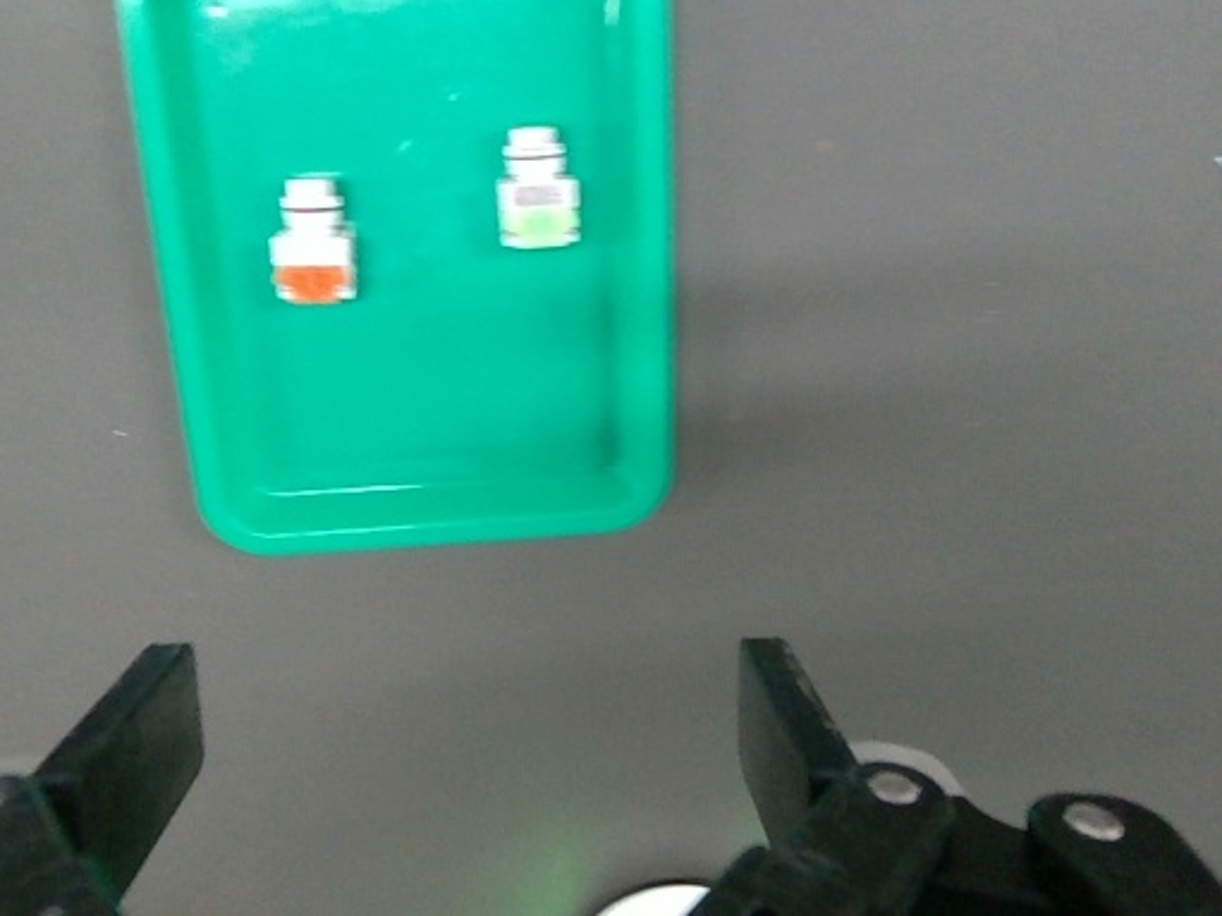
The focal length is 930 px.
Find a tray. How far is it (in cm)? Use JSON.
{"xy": [407, 498], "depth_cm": 54.1}
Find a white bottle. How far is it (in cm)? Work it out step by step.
Position in the image: (541, 204)
Opposite edges: (539, 127), (539, 247)
Span in the image = 247 - 127 = 120 px
Actual span ≈ 6.1 cm
Depth = focal length * actual span / span in the image = 930 * 6.1 / 120 = 47.3 cm
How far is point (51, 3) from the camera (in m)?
0.462
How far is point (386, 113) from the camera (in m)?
0.486
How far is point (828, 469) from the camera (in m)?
0.562
